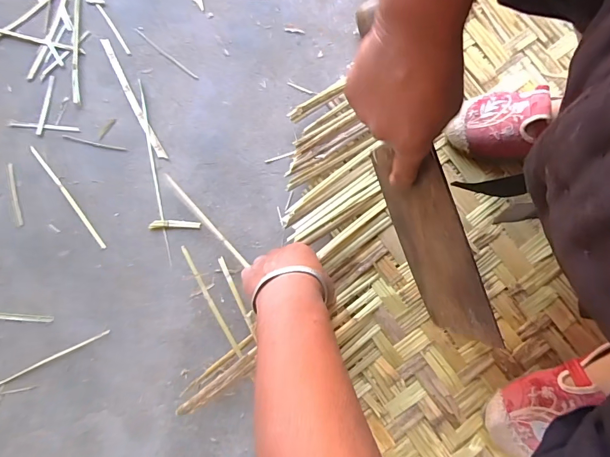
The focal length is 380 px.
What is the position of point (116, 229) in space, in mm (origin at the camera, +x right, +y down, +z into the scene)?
(-237, 2, 479)

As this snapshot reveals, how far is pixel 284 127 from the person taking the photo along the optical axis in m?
0.508

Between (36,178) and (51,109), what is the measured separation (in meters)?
0.101

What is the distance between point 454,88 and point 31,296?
50.6cm

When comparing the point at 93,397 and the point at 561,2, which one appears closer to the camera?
the point at 561,2

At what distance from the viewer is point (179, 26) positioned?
0.546m

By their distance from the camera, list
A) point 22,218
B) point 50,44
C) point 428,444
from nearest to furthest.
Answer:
1. point 428,444
2. point 22,218
3. point 50,44

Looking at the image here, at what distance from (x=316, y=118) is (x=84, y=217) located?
323mm

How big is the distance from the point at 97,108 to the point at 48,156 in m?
0.090

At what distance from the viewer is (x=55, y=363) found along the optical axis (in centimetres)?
44.3

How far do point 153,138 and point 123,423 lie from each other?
347 millimetres

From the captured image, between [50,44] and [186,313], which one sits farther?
[50,44]

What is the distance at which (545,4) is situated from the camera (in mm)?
347

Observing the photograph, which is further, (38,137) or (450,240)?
(38,137)

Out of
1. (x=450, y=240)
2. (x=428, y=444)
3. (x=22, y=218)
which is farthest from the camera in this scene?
(x=22, y=218)

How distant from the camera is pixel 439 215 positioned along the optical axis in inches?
12.98

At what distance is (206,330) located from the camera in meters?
0.455

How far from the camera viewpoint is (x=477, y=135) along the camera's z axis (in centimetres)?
46.1

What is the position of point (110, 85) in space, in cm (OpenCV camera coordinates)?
(-26.7, -19.7, 52.4)

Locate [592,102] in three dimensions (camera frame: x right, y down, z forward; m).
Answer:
(0.097, -0.042, 0.128)

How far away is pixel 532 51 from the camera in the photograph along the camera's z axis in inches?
20.78

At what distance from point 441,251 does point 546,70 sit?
36.1 cm

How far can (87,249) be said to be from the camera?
472mm
